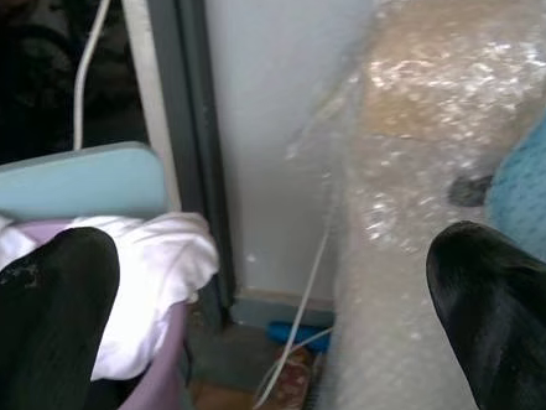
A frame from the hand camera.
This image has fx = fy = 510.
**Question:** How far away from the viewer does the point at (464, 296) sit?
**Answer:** Somewhere near 8.7 cm.

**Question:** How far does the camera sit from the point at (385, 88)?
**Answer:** It's roughly 25.7 cm from the lens.

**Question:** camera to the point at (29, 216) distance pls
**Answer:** Looks like 52.4 cm.

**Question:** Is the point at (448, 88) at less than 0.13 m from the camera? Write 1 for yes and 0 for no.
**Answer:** 0

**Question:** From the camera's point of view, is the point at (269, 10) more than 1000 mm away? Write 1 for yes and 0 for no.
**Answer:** 0

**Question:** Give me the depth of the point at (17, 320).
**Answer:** The depth is 6.3 cm.

